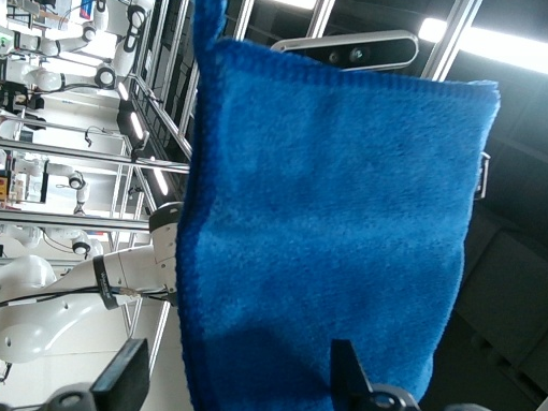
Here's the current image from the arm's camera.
Q: For this photo, is the spot at pixel 345,372 or the towel @ 327,254 closer to the camera?
A: the spot at pixel 345,372
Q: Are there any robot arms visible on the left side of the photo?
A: Yes, there are several.
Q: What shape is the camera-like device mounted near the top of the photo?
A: It is a long, flat bar with rounded ends.
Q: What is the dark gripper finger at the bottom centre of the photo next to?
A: It is next to the lower part of the blue cloth.
Q: Based on this photo, what's the distance between the spot at pixel 94,280 and the towel @ 327,254? Use centimeters.
A: 76.5 cm
